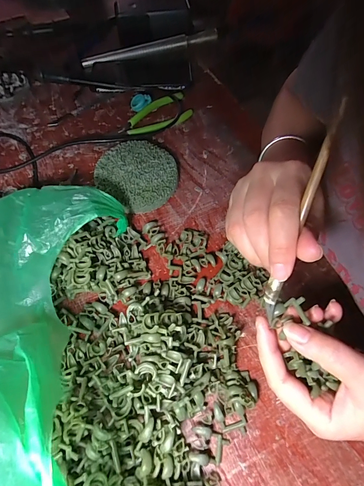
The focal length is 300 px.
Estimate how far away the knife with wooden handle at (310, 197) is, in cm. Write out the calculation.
Endpoints: (343, 97), (267, 318)
True size ≈ 15.9 cm
Apparent size = √((343 - 267)² + (318 - 97)²) = 234 px
Distance from the camera = focal length × true size / apparent size = 300 × 15.9 / 234 = 20.4 cm
